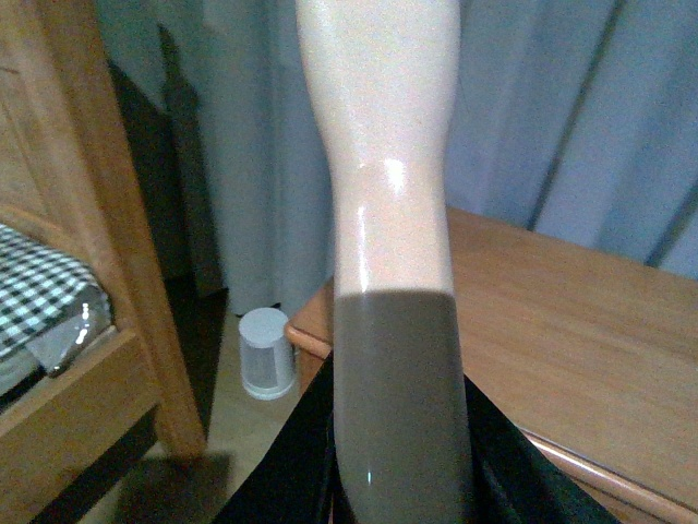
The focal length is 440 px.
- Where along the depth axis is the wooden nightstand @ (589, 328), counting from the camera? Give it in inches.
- approx. 19.9 in
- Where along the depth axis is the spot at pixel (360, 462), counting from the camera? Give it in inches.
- approx. 2.7 in
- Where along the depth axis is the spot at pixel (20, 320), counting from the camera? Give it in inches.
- approx. 16.7 in
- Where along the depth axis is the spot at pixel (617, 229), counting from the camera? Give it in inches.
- approx. 25.4 in
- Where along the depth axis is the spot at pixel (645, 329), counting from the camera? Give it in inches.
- approx. 20.1 in
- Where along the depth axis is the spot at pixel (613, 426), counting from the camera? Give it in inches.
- approx. 15.8 in
